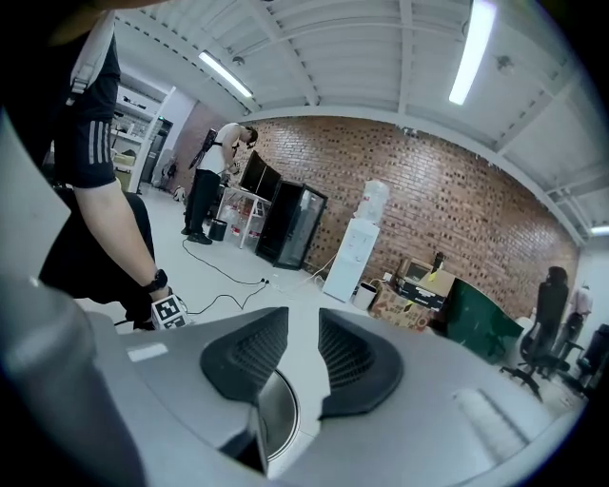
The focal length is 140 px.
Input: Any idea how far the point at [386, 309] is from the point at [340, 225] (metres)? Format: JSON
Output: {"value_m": 1.12}
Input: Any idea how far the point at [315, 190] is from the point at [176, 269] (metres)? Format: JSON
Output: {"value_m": 1.60}
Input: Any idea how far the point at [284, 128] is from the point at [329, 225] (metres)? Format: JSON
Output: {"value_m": 2.00}
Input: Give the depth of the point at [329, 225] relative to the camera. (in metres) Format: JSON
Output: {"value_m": 1.90}
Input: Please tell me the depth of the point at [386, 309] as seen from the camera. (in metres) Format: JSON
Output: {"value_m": 1.22}
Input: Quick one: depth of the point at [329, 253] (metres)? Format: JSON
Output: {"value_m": 1.89}
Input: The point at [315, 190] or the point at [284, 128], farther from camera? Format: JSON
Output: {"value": "point at [284, 128]"}
